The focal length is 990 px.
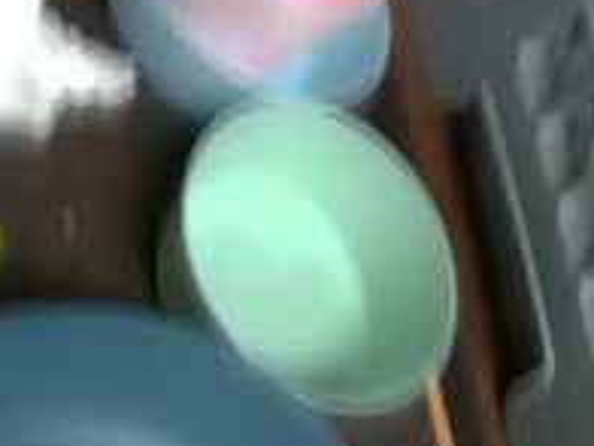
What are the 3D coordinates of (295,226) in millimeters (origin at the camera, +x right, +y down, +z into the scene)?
(1, 2, 419)

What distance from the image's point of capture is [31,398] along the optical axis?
0.981 ft

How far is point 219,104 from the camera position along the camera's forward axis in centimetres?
39.5

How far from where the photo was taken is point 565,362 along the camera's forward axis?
0.42m

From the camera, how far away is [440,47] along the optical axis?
1.683 ft

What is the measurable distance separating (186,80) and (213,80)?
0.045 feet

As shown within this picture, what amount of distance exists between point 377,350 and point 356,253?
0.05 metres

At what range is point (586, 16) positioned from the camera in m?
0.44

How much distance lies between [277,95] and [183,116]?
46mm

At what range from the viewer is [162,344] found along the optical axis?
0.31 metres

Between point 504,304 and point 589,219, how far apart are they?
0.06 m

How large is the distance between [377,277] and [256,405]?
11.3cm

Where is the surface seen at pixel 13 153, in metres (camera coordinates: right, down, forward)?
(-0.098, -0.024, 0.366)

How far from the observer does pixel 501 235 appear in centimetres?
46.8

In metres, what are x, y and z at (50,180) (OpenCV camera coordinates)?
(-0.087, -0.014, 0.369)

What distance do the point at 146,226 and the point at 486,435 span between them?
0.17 m

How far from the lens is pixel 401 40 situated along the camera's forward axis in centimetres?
51.8

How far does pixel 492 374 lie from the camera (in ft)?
1.49
